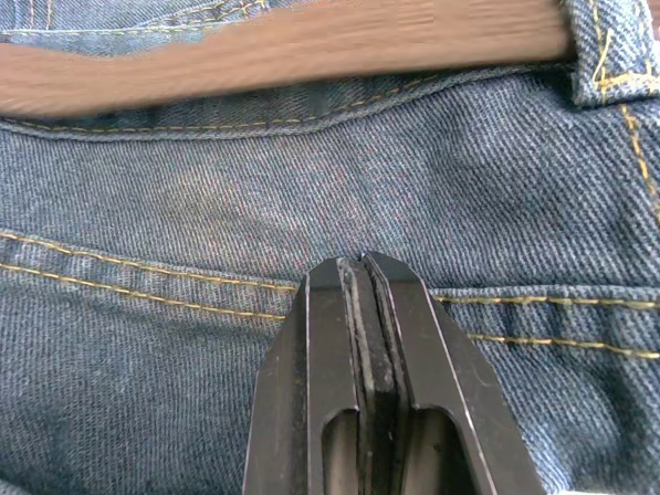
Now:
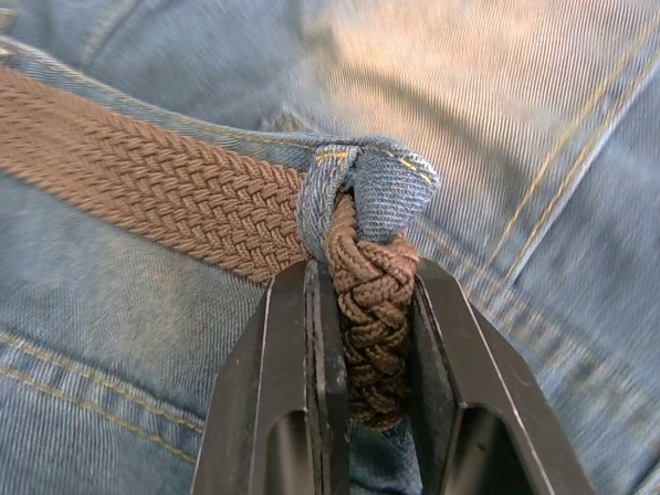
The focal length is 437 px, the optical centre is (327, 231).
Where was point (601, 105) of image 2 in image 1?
out of view
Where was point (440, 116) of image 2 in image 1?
out of view
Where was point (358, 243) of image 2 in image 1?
moved
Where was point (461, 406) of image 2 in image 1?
on the gripper
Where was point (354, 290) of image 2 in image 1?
moved
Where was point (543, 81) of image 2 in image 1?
out of view
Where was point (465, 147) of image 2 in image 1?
out of view
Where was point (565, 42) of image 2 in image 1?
out of view
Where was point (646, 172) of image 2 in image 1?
out of view
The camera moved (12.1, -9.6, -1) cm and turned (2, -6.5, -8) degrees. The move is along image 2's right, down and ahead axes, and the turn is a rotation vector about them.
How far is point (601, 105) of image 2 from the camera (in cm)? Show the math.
Same point in image 1: out of view, so can't triangulate
Estimated depth ≈ 14.1 cm
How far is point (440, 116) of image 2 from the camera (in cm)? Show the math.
Same point in image 1: out of view, so can't triangulate
Estimated depth ≈ 15.0 cm
